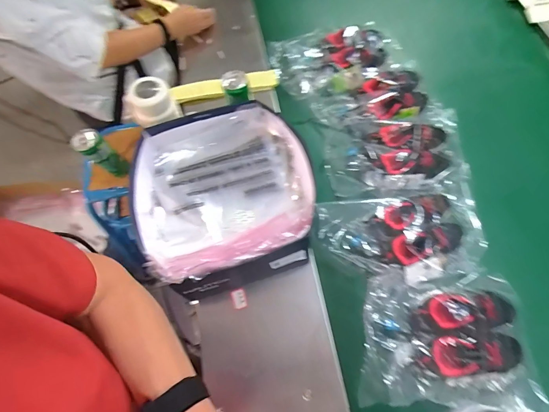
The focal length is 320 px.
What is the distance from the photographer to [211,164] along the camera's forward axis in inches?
25.97

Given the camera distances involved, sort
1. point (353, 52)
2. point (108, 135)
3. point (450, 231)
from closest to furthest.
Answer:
1. point (450, 231)
2. point (353, 52)
3. point (108, 135)

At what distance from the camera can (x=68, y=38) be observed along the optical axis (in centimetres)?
68.0

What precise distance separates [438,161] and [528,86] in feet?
1.237

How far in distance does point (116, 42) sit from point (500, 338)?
103.0cm

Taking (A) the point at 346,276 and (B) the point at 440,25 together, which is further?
(B) the point at 440,25

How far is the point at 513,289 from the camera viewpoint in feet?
2.733

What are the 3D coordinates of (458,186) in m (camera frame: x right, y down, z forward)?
(0.400, -0.042, 0.675)

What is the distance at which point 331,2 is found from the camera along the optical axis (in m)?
0.926

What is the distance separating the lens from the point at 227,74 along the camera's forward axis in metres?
0.674

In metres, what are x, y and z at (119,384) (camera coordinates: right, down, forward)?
(-0.142, 0.164, 0.293)

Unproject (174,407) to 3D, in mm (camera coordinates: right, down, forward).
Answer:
(-88, 177, 280)

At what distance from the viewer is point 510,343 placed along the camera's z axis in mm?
521

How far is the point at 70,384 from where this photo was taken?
23.2cm

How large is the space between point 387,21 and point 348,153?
0.499 m

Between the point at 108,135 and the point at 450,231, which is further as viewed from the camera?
the point at 108,135

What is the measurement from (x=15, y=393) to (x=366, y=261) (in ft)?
1.713

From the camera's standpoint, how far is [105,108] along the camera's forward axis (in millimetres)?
941

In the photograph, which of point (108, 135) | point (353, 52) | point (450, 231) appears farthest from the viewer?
point (108, 135)

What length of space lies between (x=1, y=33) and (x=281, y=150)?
0.608m

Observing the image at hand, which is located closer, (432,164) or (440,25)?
(432,164)

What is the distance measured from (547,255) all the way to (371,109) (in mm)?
590

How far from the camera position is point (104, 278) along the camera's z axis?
1.044 feet
